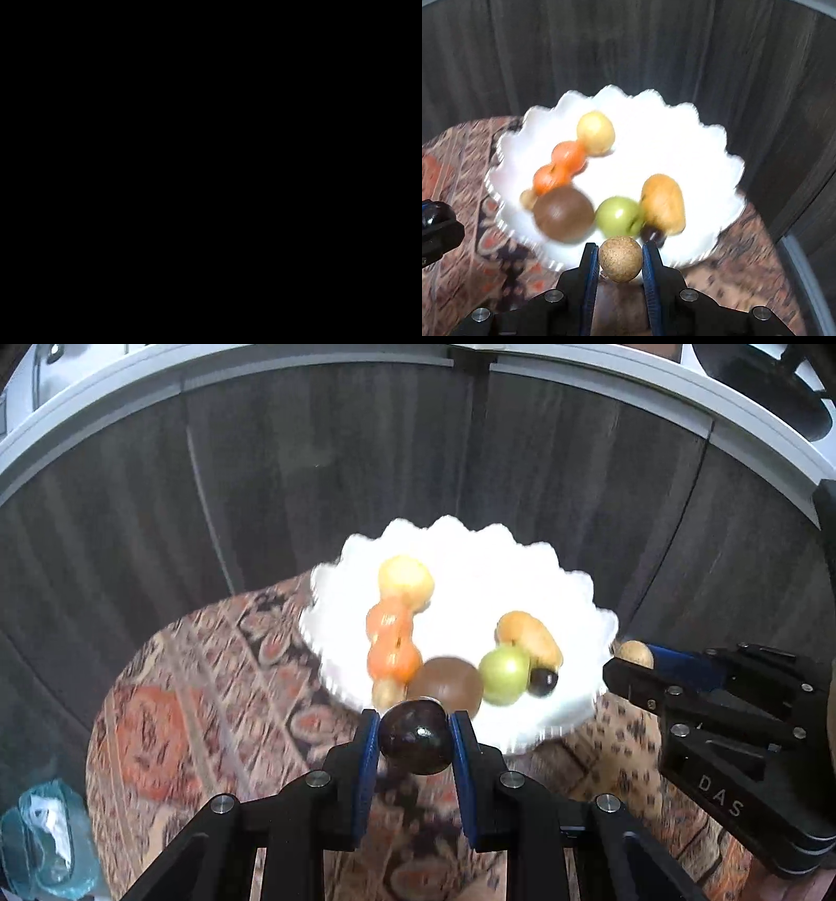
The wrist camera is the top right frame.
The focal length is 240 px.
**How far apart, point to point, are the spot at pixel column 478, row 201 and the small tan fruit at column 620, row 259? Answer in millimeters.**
265

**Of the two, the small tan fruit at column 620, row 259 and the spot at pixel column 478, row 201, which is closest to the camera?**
small tan fruit at column 620, row 259

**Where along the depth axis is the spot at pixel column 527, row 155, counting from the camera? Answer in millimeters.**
296

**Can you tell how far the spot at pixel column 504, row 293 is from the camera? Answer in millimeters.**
204

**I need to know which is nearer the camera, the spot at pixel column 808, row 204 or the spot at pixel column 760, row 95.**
spot at pixel column 808, row 204

